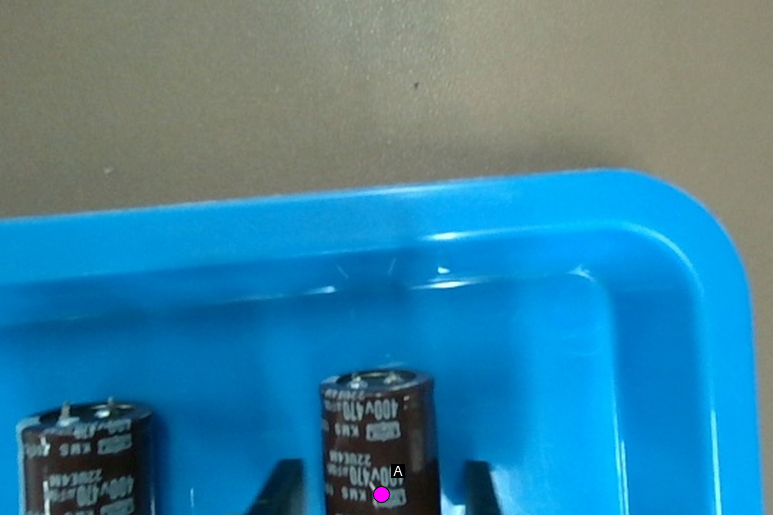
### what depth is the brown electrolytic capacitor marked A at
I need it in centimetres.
13.0 centimeters

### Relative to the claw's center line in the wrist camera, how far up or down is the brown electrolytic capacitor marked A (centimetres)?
up: 1.9 centimeters

